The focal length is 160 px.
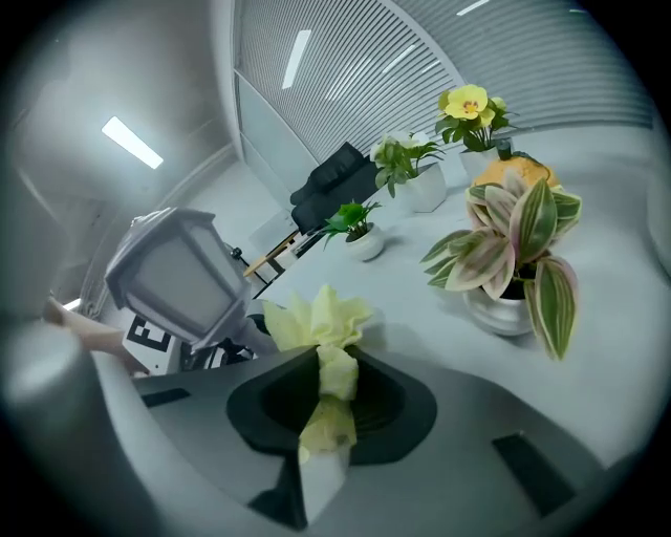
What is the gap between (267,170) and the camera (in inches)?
83.70

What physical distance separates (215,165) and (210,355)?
12.577ft

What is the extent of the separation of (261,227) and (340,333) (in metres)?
1.533

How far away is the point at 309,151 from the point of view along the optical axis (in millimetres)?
1135

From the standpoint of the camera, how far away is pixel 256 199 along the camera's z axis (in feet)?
9.555

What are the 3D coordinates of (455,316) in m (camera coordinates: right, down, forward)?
(0.097, 0.040, 0.104)

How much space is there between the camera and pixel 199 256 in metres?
0.063

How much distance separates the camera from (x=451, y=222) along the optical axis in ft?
0.606

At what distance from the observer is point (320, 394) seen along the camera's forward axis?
0.088 metres

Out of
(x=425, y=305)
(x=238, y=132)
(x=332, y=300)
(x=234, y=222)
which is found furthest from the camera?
(x=234, y=222)

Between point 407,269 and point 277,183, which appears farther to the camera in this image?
point 277,183

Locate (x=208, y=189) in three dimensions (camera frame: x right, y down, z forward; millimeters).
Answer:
(-2497, -1532, 2489)

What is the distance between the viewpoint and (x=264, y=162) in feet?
6.465

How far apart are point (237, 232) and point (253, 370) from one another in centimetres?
345.5

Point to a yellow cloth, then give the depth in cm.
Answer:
[318, 321], 10.1 cm

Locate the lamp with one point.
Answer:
(179,276)

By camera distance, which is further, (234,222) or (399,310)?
(234,222)

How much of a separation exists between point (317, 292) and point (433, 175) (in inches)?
11.09

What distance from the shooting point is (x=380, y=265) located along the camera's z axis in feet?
0.722
